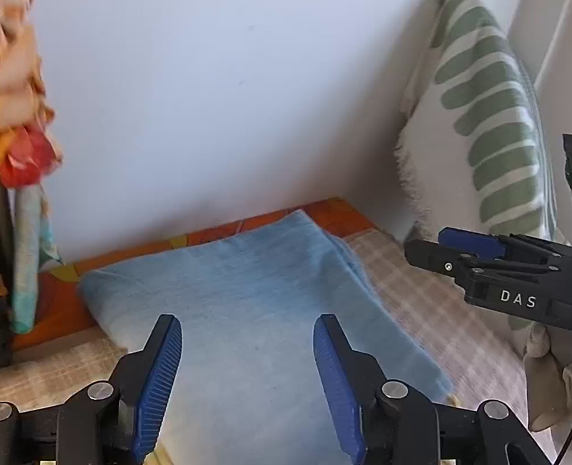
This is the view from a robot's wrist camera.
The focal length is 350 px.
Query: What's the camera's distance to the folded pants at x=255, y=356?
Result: 23.4 cm
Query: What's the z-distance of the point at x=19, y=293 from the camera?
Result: 16.8 cm
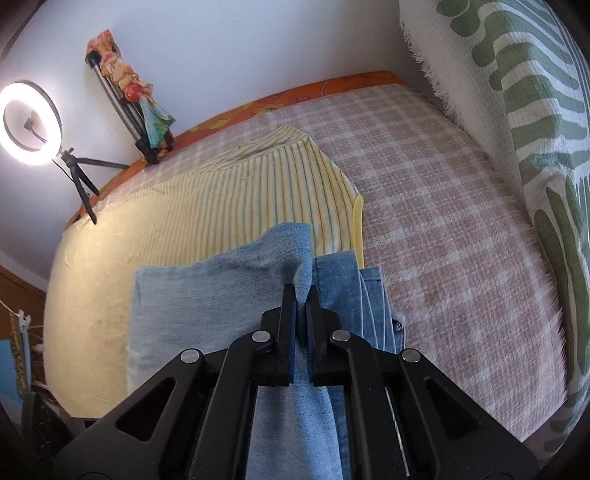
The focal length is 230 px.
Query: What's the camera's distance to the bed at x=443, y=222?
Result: 20.0 cm
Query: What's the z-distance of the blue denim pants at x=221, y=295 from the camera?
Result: 16.0 cm
